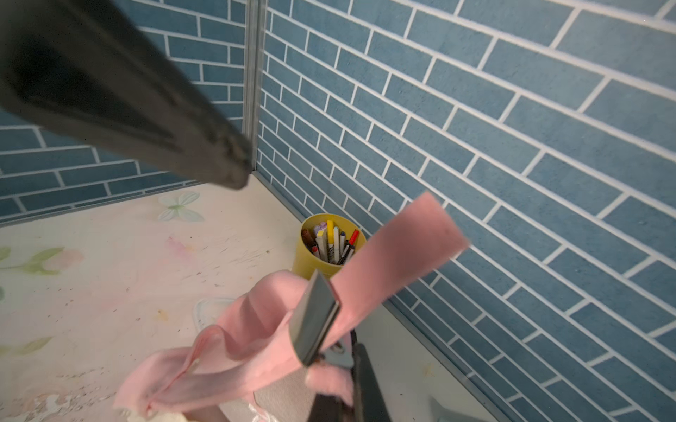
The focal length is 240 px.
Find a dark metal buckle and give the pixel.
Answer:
[314,320]

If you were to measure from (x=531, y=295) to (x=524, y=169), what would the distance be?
7.14 inches

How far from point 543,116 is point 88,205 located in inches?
33.66

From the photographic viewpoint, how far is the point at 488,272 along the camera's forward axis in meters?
0.40

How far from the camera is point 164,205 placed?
0.54 m

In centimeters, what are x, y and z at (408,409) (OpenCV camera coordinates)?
(11.2, 29.5, 39.3)

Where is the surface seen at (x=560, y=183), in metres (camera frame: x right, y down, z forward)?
(0.282, -0.043, 0.305)

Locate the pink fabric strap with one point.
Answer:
(398, 253)

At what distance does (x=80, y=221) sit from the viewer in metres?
0.46

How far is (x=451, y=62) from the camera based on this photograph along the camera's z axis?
34.2 centimetres

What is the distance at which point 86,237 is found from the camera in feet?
1.44

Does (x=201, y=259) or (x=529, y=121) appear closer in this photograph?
(x=529, y=121)

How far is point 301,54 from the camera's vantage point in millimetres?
517

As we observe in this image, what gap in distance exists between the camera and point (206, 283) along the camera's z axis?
1.460 ft

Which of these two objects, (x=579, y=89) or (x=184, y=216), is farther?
(x=184, y=216)

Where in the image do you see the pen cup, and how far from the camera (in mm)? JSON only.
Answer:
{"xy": [303, 262], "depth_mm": 380}

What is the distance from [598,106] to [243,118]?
0.72 meters

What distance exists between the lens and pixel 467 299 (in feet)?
1.42

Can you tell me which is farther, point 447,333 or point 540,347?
point 447,333

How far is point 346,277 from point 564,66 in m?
0.37
